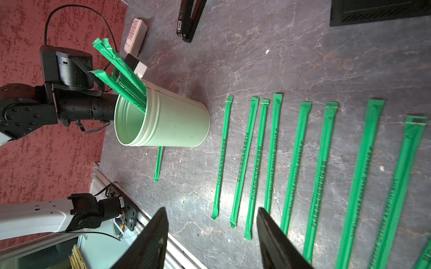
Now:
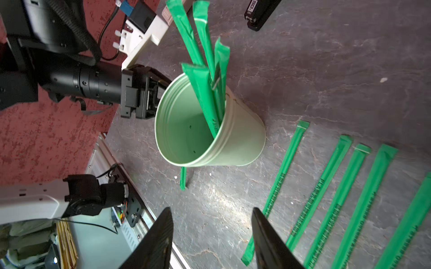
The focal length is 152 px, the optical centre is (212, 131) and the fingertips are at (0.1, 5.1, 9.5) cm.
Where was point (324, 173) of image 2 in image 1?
[247, 128]
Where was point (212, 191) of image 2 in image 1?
[183, 174]
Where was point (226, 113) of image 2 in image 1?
[148, 99]
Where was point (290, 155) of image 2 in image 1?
[226, 124]
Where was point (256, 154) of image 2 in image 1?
[206, 132]
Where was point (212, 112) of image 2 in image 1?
[131, 97]
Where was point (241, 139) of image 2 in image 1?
[182, 121]
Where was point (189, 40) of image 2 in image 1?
[113, 61]
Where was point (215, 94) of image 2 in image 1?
[121, 84]
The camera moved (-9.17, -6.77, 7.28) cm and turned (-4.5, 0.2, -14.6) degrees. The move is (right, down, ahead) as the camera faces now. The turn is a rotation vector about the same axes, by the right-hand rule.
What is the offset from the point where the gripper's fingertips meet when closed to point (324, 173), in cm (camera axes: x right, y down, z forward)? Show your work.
Match in image 1: (247, 128)
Lens distortion: small
Without the rotation = (247, 128) rotated by (4.5, -0.2, 14.6) degrees = (248, 125)
Disparity in x = 248 - 324 = -76 px
Pixels from centre = 248 - 212 = 36 px
Depth = (focal length * move right - pixels from centre * move ahead) / disparity = (152 * (-9.17) - 36 * 7.28) / (-76) = (-1393.84 - 262.08) / (-76) = -1655.92 / (-76) = 21.8 cm
Right of the camera ~ 16.1 cm
Down from the camera ~ 5.5 cm
From the fingertips = (right, down, depth) - fingertips = (16.1, 5.5, 21.8) - (0.1, 5.1, 9.5) = (16.0, 0.4, 12.3) cm
If I closed now, would that point be between the fingertips? no
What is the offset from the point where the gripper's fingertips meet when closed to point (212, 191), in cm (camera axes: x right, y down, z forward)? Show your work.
Match in image 1: (183, 174)
Lens distortion: small
Without the rotation = (183, 174) rotated by (4.5, -0.2, 14.6) degrees = (175, 153)
Disparity in y = 153 - 191 = -38 px
Pixels from centre = 153 - 131 = 22 px
Depth = (focal length * move down - pixels from centre * move ahead) / disparity = (152 * (-6.77) - 22 * 7.28) / (-38) = (-1029.04 - 160.16) / (-38) = -1189.2 / (-38) = 31.3 cm
Right of the camera ~ -0.2 cm
Down from the camera ~ 11.5 cm
From the fingertips = (right, down, depth) - fingertips = (-0.2, 11.5, 31.3) - (0.1, 5.1, 9.5) = (-0.3, 6.4, 21.8) cm
If I closed now, would that point be between the fingertips? no
